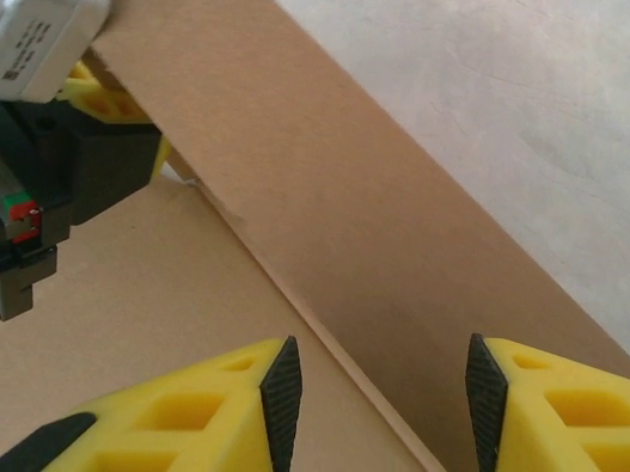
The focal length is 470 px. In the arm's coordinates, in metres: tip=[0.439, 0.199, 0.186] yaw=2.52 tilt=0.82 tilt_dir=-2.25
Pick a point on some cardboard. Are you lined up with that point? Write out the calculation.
Cardboard: pixel (386, 256)
Where the gripper would land if lowered vertically: (377, 363)
Offset right in the image ≈ 0.002 m
Offset up in the image ≈ 0.028 m
Image right, in the arm's axes = (cos(yaw), sin(yaw)) = (cos(2.52), sin(2.52)) = (-0.813, 0.582)
Image up, in the arm's axes = (-sin(yaw), cos(yaw)) = (-0.582, -0.813)
Move = offset right * image right + offset up * image up = 0.002 * (-0.813, 0.582) + 0.028 * (-0.582, -0.813) = (-0.018, -0.022) m
New position = tip + move = (0.439, 0.199) + (-0.018, -0.022) = (0.421, 0.177) m
Length of the move = sqrt((-0.018)^2 + (-0.022)^2) = 0.028 m
Lined up (within 0.02 m)? 0.028 >= 0.02, so no
